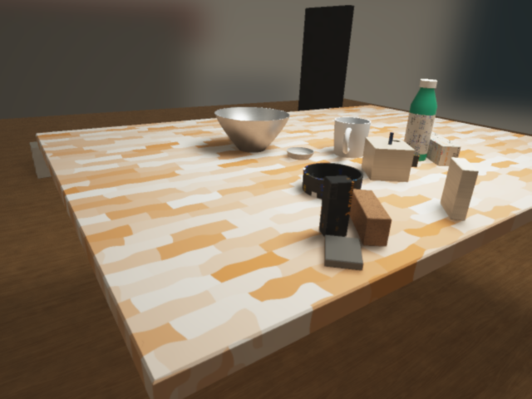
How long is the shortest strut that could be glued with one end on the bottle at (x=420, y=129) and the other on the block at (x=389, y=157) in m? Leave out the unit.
0.072
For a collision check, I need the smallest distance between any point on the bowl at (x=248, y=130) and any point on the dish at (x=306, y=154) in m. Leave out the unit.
0.034
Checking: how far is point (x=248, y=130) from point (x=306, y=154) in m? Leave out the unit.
0.120
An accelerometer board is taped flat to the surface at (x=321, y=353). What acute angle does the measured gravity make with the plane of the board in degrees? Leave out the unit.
90
